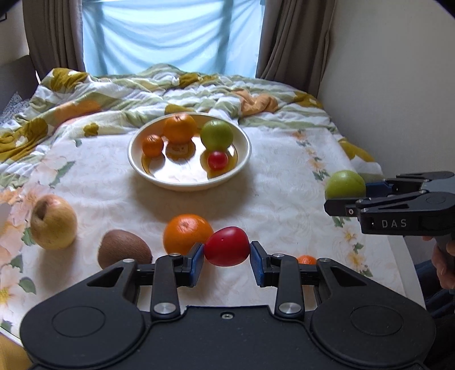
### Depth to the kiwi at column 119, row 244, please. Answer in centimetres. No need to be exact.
19

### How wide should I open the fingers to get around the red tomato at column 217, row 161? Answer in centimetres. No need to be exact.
3

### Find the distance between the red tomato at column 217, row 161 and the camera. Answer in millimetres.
305

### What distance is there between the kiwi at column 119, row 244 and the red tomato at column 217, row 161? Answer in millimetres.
179

